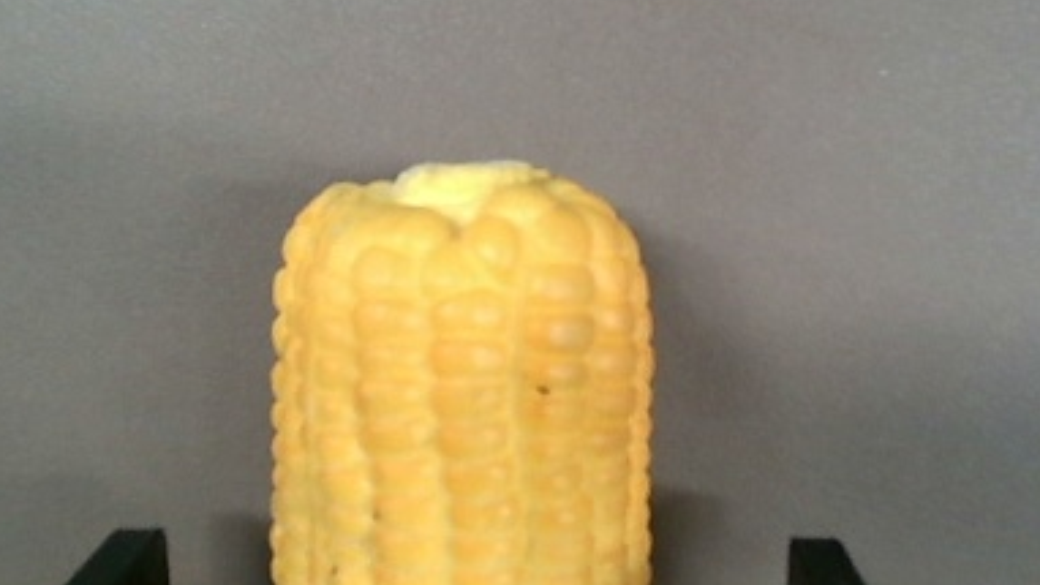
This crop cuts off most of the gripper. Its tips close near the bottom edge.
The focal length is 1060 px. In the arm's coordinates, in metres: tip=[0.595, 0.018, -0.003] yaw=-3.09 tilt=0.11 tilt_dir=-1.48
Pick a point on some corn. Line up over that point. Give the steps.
Corn: pixel (464, 488)
Where the gripper would land: (487, 561)
Offset right in the image ≈ 0.000 m
Offset up in the image ≈ 0.024 m
Image right, in the arm's axes = (cos(yaw), sin(yaw)) = (cos(-3.09), sin(-3.09)) = (-0.999, -0.052)
Image up, in the arm's axes = (-sin(yaw), cos(yaw)) = (0.052, -0.999)
Move = offset right × image right + offset up × image up = 0.000 × (-0.999, -0.052) + 0.024 × (0.052, -0.999) = (0.001, -0.024) m
Target = tip + move = (0.595, 0.018) + (0.001, -0.024) = (0.596, -0.006) m
Length of the move = √(0.001² + (-0.024)²) = 0.024 m
Lined up before the move (within 0.02 m)? 0.024 ≥ 0.02, so no
